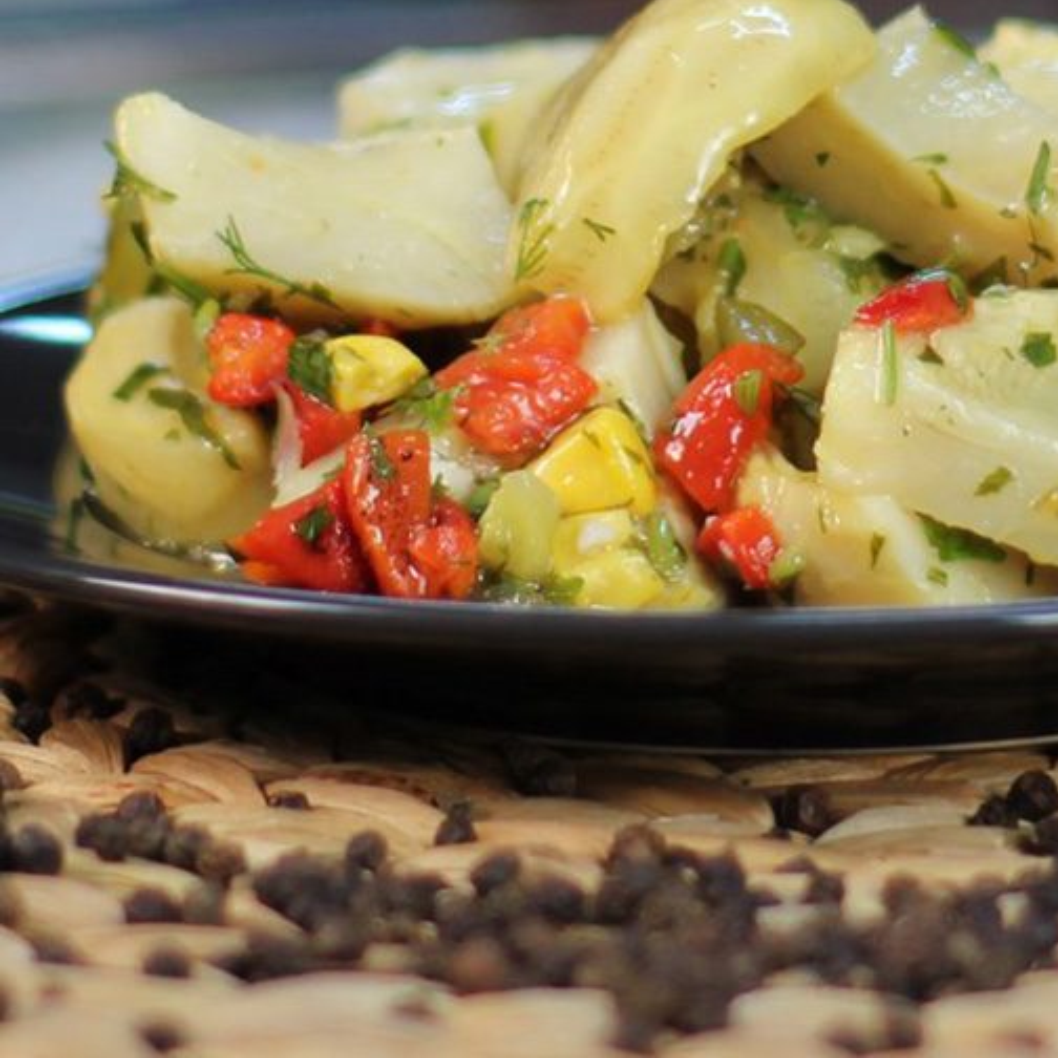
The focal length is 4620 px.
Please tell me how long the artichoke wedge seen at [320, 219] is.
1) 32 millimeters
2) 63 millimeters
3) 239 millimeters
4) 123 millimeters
1
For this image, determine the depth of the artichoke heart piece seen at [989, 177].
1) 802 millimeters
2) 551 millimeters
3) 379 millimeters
3
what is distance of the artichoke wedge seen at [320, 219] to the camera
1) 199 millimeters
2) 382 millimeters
2
